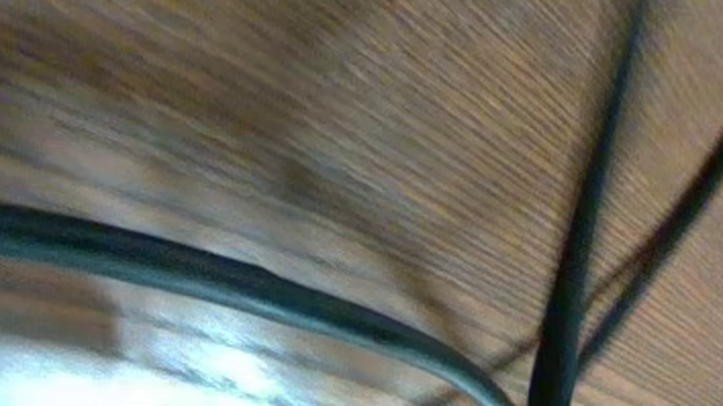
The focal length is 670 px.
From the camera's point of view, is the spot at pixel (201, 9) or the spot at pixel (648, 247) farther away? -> spot at pixel (648, 247)
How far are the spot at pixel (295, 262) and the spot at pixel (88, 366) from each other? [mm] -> 36
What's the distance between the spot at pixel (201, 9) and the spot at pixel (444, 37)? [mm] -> 43
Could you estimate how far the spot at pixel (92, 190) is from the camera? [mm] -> 90
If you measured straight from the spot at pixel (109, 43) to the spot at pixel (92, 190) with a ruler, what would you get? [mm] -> 20
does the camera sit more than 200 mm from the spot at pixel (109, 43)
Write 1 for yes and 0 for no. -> 0
